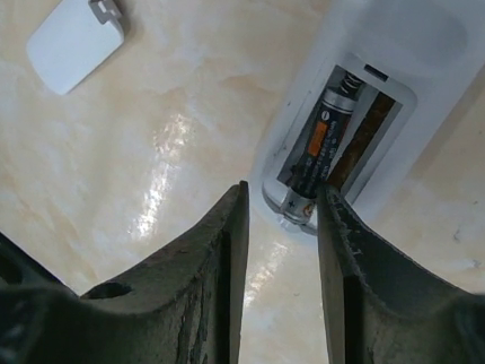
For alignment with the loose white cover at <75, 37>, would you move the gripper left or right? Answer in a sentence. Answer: Relative to the gripper, the loose white cover at <75, 37> is on the left.
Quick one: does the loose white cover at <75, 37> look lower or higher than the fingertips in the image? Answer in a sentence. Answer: In the image, the loose white cover at <75, 37> appears higher than the fingertips.
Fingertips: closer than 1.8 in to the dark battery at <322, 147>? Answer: yes
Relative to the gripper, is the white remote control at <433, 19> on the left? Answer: no
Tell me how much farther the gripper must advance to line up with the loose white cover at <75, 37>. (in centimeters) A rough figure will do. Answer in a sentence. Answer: Only counting the approach direction, the loose white cover at <75, 37> is forward of the fingertip plane by 7 cm.
